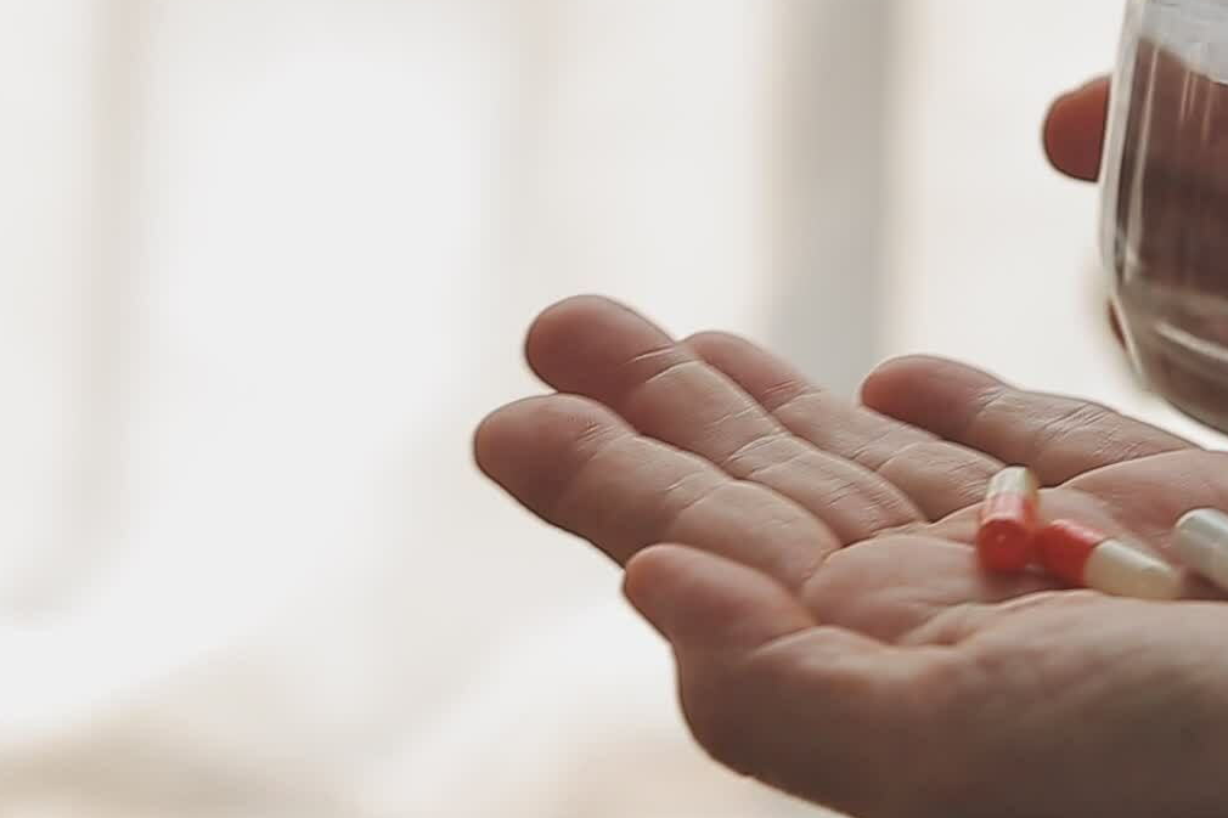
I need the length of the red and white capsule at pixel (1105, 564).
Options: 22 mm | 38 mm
22 mm
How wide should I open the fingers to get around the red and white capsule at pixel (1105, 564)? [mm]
8 mm
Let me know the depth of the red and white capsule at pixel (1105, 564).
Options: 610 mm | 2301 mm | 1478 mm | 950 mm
610 mm
